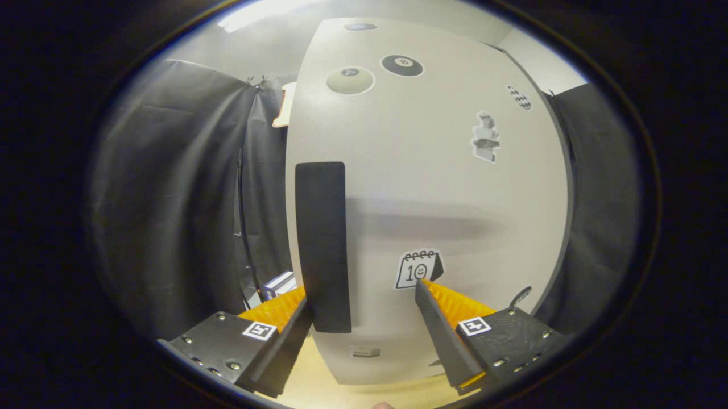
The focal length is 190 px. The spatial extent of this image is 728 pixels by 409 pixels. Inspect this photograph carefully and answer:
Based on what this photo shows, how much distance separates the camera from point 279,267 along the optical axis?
0.75m

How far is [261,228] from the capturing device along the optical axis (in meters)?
0.73

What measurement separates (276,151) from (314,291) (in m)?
0.79

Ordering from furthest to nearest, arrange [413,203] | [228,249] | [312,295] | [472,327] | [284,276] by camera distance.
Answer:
1. [228,249]
2. [284,276]
3. [413,203]
4. [312,295]
5. [472,327]

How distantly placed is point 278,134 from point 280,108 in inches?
6.42

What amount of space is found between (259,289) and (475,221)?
1.03 metres

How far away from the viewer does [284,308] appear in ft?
0.32

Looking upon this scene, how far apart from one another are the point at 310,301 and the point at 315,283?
0.061 feet

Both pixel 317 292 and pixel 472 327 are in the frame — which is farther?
pixel 317 292

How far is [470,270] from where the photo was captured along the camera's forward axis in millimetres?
148

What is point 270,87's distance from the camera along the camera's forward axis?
0.68m

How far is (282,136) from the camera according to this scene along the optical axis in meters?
0.70

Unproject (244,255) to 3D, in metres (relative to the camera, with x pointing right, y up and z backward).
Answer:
(-0.596, -0.240, -0.730)

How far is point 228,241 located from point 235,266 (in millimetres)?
148

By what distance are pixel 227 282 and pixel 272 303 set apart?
0.89 m

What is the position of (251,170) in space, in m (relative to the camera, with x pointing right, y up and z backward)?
(-0.536, 0.216, -0.713)

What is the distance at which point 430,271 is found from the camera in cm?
14.5

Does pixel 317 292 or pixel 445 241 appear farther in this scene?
pixel 445 241

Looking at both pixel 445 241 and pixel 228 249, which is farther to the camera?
pixel 228 249

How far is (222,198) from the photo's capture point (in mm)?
646

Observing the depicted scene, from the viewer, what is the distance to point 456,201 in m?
0.14

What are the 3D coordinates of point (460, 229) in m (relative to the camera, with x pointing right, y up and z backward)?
(0.079, -0.017, -0.144)

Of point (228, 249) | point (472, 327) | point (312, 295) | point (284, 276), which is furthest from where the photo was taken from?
point (228, 249)
